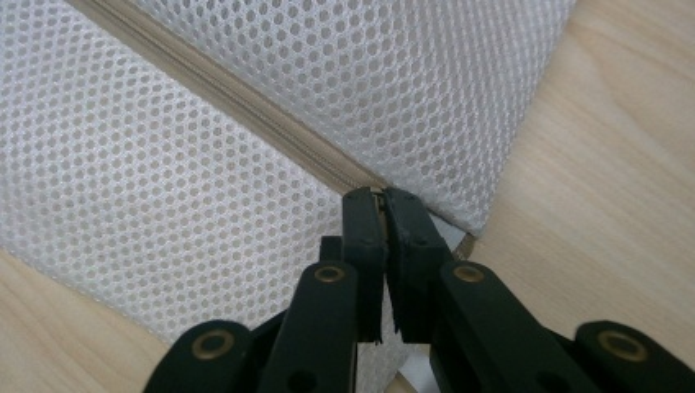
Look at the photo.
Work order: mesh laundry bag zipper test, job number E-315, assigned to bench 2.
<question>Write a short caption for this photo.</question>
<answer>Robot gripper at the zipper of a white mesh bag</answer>
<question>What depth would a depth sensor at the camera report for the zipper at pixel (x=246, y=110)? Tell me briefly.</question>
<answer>Looks like 0.128m.</answer>
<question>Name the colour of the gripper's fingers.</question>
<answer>Black</answer>
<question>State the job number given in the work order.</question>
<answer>The job number in the work order is E-315.</answer>
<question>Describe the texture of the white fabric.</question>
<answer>Mesh with small, honeycomb-like holes</answer>
